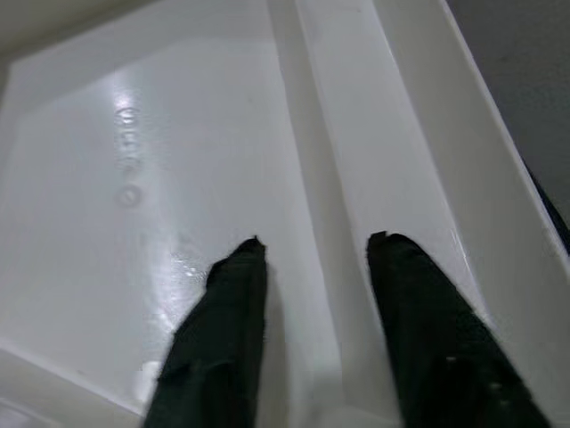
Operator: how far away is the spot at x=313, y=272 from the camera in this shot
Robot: Roughly 113 mm
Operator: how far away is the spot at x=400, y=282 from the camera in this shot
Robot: Roughly 81 mm
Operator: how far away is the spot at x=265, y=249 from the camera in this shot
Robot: Roughly 115 mm
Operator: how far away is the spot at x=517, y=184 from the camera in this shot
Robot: Roughly 103 mm
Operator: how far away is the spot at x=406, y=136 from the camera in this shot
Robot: Roughly 128 mm
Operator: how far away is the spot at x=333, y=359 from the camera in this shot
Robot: Roughly 102 mm
